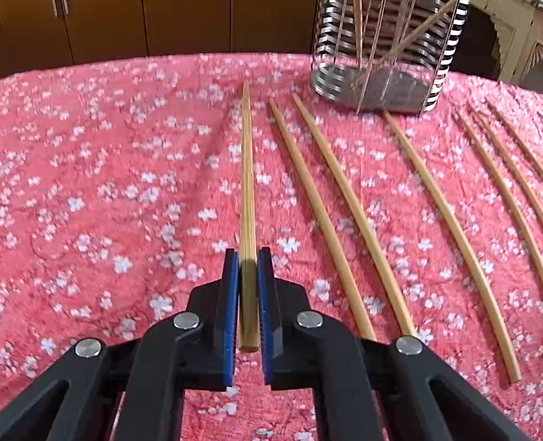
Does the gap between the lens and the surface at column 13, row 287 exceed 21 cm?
Nope.
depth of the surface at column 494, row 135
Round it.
~27 cm.
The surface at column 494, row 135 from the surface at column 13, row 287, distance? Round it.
~43 cm.
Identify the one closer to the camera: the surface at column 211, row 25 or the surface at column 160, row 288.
The surface at column 160, row 288.
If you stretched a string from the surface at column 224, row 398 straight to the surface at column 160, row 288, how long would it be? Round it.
~6 cm.
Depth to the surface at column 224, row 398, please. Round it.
~13 cm.
